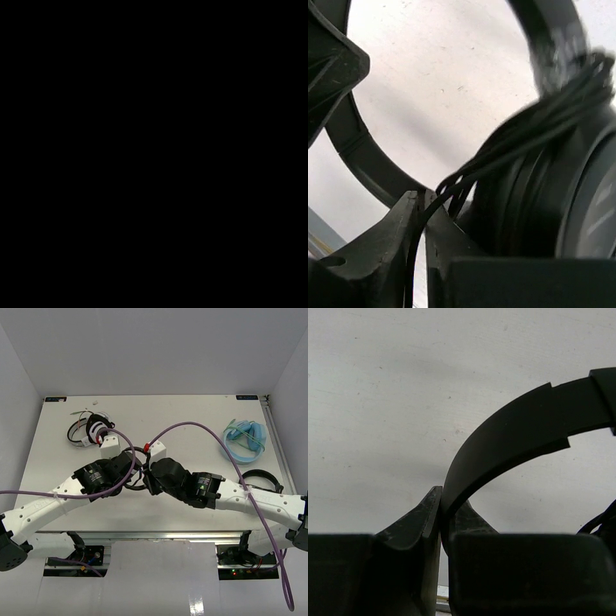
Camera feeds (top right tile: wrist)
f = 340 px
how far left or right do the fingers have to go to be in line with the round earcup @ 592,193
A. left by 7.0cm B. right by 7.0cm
B.
